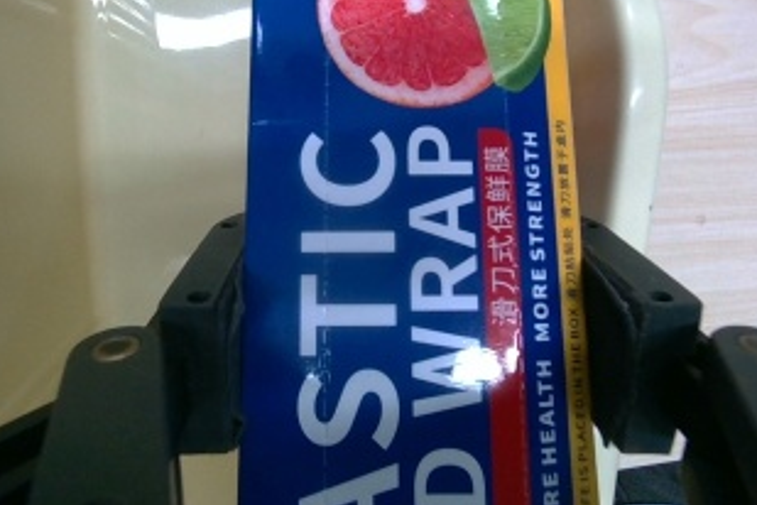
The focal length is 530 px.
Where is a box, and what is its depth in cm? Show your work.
Position in the image: (407, 226)
Endpoints: (246, 215), (579, 215)
Size in the image = 579 - 246 = 333 px
True size ~ 5.1 cm
Depth = focal length * true size / size in the image = 530 * 5.1 / 333 = 8.1 cm
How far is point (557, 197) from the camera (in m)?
0.08
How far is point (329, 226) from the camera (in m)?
0.08
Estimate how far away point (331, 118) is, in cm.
8.2
